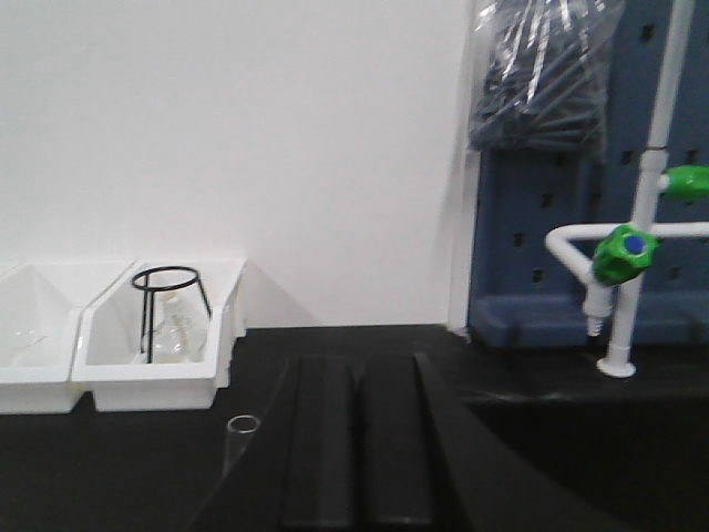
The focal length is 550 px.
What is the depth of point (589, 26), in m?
0.680
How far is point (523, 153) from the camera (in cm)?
75.5
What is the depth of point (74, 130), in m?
0.749
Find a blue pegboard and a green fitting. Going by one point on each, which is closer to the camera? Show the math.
Blue pegboard: at (525, 298), depth ~ 81.0 cm
Green fitting: at (624, 254), depth ~ 46.1 cm
Depths: 46.1 < 81.0
Closer: green fitting
